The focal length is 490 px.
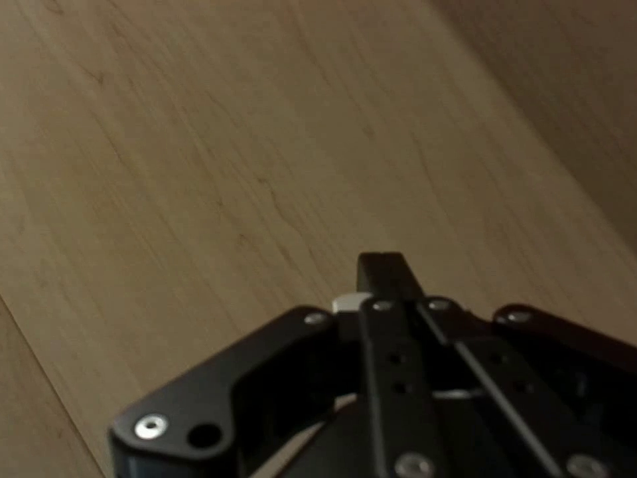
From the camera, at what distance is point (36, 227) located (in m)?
0.414

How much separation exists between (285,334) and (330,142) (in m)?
0.297

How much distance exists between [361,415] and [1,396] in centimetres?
45.5

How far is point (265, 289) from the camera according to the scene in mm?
397

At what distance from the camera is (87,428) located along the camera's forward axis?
417 millimetres

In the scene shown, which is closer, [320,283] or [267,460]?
[267,460]

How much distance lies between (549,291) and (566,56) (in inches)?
7.00

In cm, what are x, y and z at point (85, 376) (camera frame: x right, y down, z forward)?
(-20.3, 11.9, 41.4)

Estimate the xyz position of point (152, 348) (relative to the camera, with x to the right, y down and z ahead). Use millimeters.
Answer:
(-141, 93, 408)

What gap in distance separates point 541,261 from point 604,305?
0.180 feet

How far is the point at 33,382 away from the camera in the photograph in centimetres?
42.0

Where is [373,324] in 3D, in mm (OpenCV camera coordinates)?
(13, 21, 119)

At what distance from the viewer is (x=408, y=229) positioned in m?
0.385

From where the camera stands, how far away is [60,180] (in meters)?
0.416

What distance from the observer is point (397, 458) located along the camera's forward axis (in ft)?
0.232

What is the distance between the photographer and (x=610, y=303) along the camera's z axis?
1.214ft

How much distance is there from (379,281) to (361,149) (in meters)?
0.259

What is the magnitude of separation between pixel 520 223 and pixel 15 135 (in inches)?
16.95

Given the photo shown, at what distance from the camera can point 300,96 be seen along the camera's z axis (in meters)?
0.395

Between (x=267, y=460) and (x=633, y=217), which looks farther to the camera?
(x=633, y=217)
